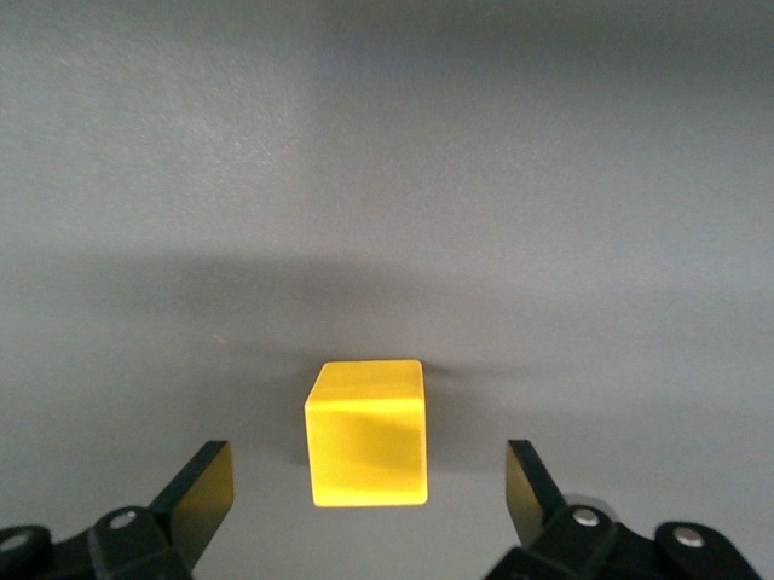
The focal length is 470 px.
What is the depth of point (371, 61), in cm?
21.3
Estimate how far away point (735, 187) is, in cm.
22.2
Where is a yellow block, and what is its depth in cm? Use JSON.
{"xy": [368, 436], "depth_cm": 19.5}
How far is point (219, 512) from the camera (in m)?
0.14
